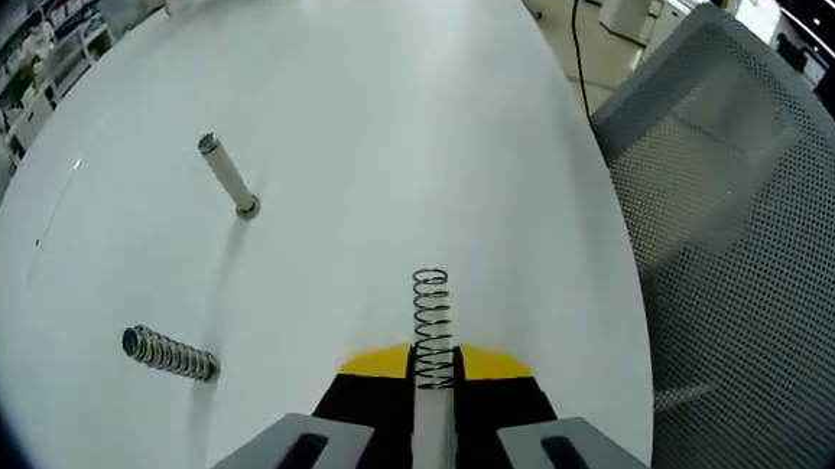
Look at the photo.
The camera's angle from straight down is 29°.
